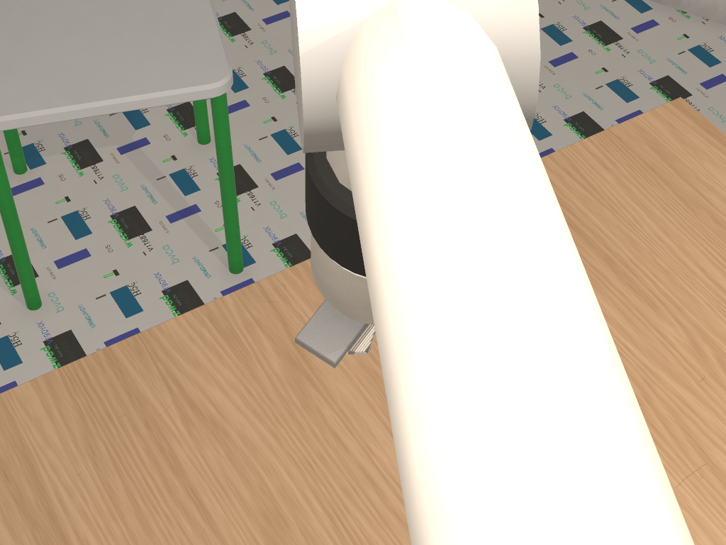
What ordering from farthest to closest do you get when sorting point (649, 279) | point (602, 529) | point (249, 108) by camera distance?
point (249, 108) > point (649, 279) > point (602, 529)

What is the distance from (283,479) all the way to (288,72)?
6.368ft

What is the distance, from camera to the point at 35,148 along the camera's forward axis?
2.714 m

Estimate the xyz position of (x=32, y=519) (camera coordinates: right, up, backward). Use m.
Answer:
(-0.259, -0.193, -1.020)

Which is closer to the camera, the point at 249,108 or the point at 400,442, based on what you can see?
the point at 400,442

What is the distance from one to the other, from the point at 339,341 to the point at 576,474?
0.353 meters

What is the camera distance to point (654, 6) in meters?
3.056

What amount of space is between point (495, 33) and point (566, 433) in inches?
8.15

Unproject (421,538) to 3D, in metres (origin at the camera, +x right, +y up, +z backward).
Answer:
(0.012, -0.056, -0.275)

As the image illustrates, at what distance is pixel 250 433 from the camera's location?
1.076 metres

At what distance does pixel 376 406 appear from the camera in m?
1.095

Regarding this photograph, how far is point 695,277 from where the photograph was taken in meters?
1.196

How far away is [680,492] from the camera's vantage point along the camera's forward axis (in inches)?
40.82

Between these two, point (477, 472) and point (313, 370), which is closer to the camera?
point (477, 472)

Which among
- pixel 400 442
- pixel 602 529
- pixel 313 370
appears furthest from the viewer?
pixel 313 370

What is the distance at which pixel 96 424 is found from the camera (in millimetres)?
1082

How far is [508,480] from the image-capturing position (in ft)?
0.855

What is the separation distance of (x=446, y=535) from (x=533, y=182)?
123mm

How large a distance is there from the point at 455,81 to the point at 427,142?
0.034 metres

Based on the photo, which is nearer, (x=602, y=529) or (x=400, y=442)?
(x=602, y=529)

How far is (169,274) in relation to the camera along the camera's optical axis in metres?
2.470

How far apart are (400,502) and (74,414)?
28.4 cm

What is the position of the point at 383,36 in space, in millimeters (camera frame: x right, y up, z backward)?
(7, 77, -423)
